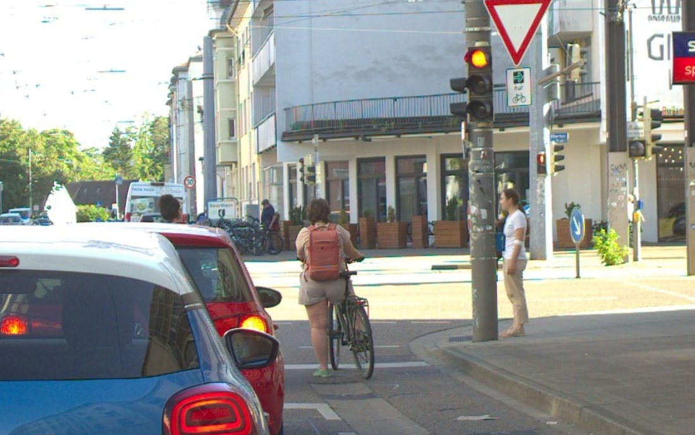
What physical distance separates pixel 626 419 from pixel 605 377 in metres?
3.29

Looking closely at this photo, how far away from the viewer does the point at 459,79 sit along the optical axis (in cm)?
7436

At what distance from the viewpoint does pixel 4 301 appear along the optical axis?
224 inches

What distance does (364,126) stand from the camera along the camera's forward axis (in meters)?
69.6

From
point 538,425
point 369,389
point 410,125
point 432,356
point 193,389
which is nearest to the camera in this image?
point 193,389

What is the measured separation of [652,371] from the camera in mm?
17867

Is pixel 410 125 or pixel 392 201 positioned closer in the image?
pixel 410 125

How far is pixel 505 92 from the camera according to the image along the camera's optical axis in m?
74.6

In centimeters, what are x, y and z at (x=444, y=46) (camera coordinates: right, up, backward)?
(334, 581, -7433)

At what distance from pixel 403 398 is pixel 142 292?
1248 centimetres

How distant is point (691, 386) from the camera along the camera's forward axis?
1665 centimetres

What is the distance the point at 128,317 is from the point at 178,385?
0.23 m

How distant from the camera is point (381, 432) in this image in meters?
15.6

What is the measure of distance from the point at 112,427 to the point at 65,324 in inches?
11.7

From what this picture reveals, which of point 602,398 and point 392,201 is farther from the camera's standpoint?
point 392,201

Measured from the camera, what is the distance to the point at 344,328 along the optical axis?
20379mm

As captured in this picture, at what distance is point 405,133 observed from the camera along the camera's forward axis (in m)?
68.6

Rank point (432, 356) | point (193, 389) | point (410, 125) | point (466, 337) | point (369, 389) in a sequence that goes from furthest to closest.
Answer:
point (410, 125)
point (466, 337)
point (432, 356)
point (369, 389)
point (193, 389)

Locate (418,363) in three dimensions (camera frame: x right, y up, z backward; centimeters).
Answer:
(71, -146, -2190)

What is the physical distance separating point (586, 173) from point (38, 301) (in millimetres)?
62631

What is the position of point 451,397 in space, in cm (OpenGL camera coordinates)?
(88, -150, -1830)

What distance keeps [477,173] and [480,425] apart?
54801 mm
